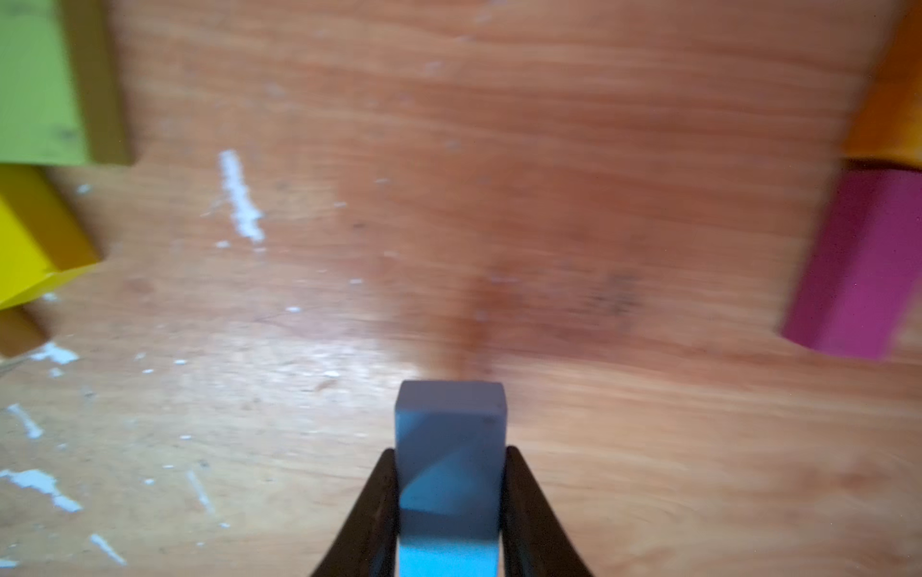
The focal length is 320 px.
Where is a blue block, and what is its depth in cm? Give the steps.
Location: (449, 413)
Edge pixels: (397, 478), (502, 478)
Size in the image = 502 − 397 = 105 px
Actual size ≈ 2.6 cm
Depth = focal length × actual size ÷ size in the image = 320 × 2.6 ÷ 105 = 7.9 cm
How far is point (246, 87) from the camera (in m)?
0.103
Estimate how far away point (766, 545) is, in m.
0.162
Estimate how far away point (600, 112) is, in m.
0.111
